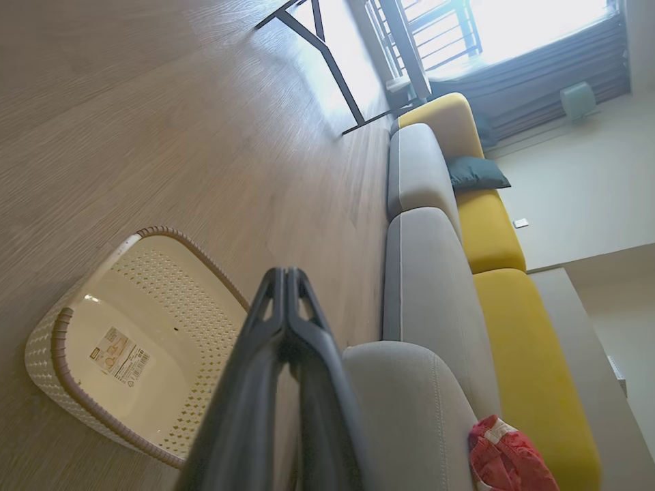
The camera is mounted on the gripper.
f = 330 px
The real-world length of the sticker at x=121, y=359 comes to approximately 3.0 in.
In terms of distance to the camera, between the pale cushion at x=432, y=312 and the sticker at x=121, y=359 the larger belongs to the pale cushion.
